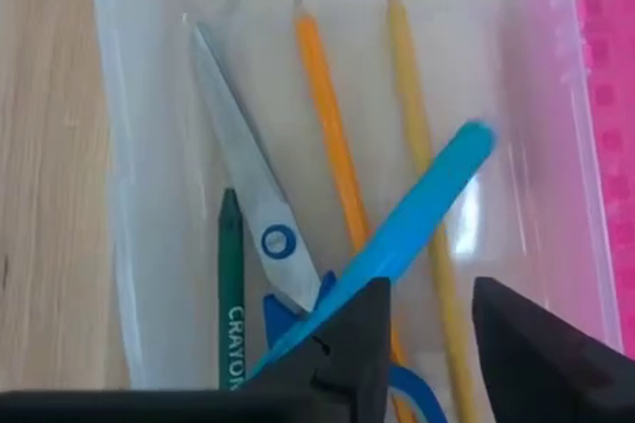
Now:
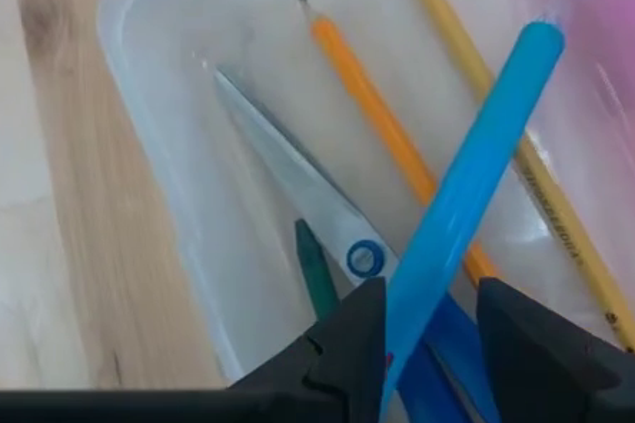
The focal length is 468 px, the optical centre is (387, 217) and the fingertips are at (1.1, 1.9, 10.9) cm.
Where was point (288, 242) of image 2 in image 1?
[212, 202]
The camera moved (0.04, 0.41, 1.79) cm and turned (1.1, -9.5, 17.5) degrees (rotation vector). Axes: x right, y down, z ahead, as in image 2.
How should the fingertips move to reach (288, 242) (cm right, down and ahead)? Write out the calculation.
Same point in image 1: (212, 202)
Lens distortion: small
Without the rotation = (212, 202) rotated by (-1.1, 9.5, -17.5) degrees = (300, 251)
Parallax in x = 300 - 288 = 12 px
Pixels from centre = 300 - 387 = -87 px
Depth = (focal length * move right - pixels from centre * move ahead) / parallax = (468 * 0.04 - (-87) * 1.79) / 12 = (18.72 - (-155.73)) / 12 = 174.45 / 12 = 14.5 cm
Right of the camera = (x - centre x) * depth / focal length = (288 - 387) * 14.5 / 468 = -3.1 cm
Down from the camera = (y - centre y) * depth / focal length = (242 - 217) * 14.5 / 468 = 0.8 cm
From the fingertips = (right, down, depth) - fingertips = (-3.1, 0.8, 14.5) - (1.1, 1.9, 10.9) = (-4.2, -1.1, 3.6) cm
Is that point where the fingertips would close? no
